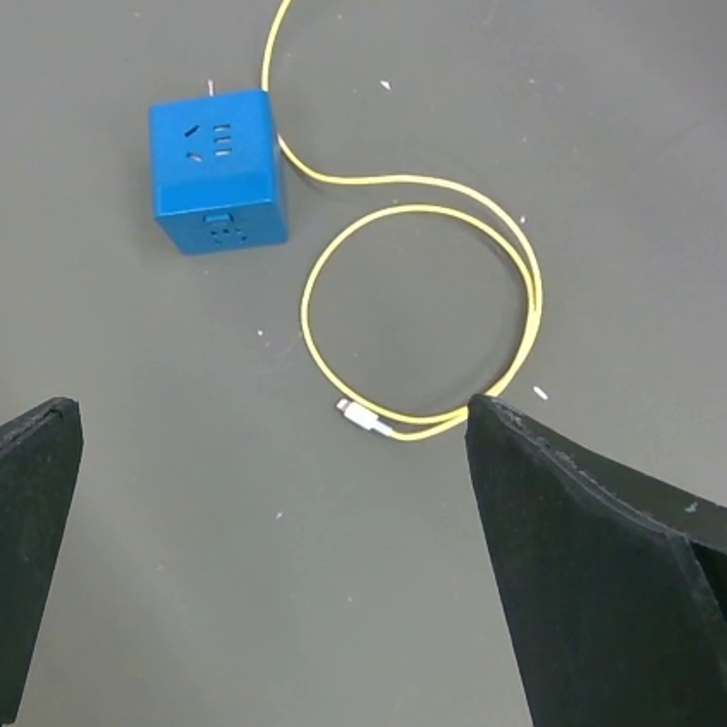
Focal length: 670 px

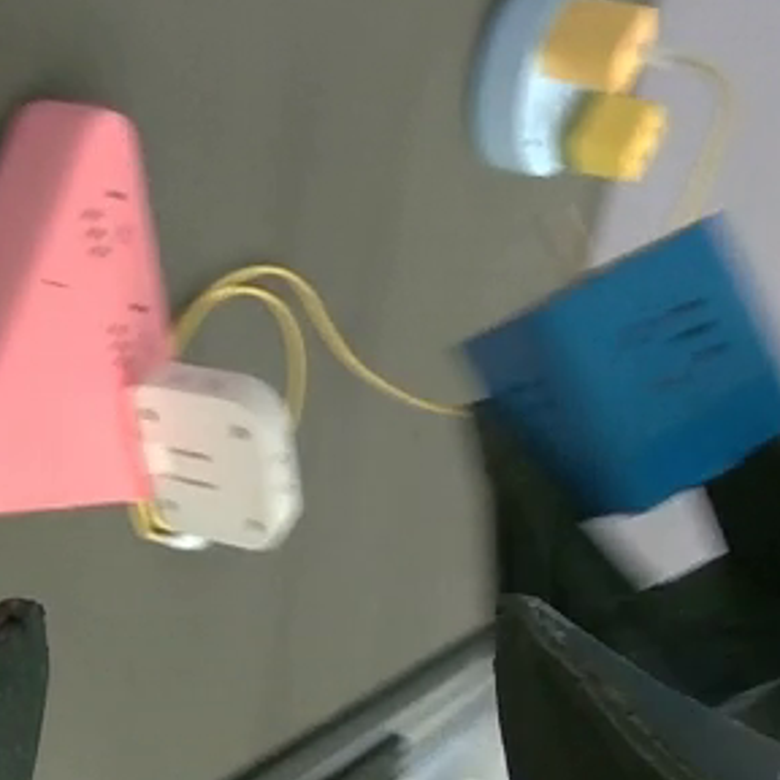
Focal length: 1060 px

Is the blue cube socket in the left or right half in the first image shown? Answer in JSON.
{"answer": "left"}
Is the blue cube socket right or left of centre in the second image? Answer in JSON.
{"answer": "right"}
